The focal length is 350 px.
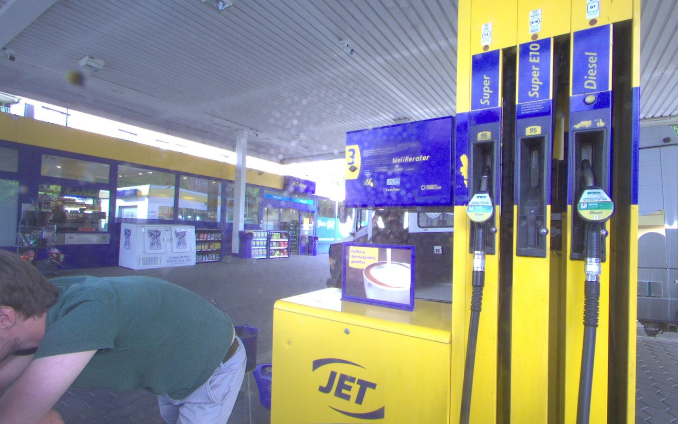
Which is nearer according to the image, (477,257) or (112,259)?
(477,257)

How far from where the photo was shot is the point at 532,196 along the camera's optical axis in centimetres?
123

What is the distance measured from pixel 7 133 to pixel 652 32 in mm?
10862

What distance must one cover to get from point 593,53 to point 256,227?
13.9m

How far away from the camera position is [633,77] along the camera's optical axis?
3.35 feet

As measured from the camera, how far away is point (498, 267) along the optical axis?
485 cm

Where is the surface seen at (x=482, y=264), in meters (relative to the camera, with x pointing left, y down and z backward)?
(-2.06, 0.63, -4.98)

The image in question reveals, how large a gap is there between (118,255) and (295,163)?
9282mm

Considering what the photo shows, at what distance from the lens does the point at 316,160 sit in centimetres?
1658

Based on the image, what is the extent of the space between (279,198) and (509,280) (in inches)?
466

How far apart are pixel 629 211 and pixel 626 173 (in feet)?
0.67

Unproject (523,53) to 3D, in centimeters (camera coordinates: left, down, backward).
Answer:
(-58, -50, -109)

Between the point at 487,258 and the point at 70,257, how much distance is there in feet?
32.3

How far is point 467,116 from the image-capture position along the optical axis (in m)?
1.17

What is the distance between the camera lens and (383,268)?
242 inches

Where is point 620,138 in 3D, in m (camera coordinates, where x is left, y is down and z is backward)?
(-0.93, -0.25, -1.15)

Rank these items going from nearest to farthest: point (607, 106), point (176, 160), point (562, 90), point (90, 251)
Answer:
point (607, 106) → point (562, 90) → point (90, 251) → point (176, 160)

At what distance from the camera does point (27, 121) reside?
8.07 meters

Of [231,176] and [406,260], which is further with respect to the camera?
[231,176]

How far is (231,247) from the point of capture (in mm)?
13149

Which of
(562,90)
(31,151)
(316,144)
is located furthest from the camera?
(316,144)

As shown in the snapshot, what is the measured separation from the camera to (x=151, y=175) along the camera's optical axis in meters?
12.5
